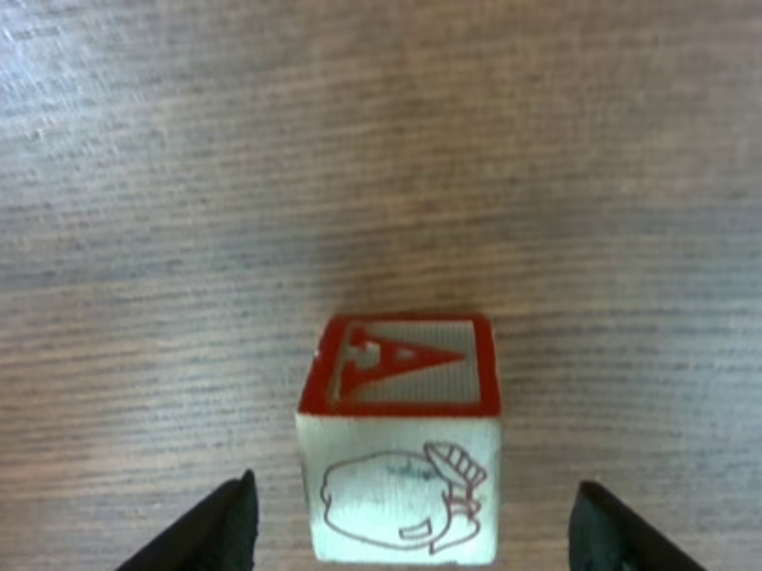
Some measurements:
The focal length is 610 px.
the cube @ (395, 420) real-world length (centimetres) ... 3.9
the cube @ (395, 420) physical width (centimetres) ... 2.7
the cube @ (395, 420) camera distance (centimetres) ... 8.1
